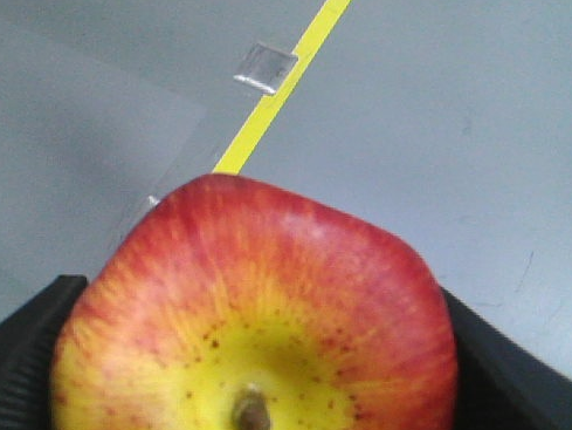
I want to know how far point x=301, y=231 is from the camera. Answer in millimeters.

100 mm

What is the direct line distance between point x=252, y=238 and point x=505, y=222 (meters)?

1.077 m

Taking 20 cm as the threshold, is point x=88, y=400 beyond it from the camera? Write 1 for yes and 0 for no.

0

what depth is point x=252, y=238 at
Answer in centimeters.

9.9 cm

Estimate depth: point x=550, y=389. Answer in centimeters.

8.7 cm

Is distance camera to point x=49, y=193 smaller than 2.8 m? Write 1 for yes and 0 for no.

1

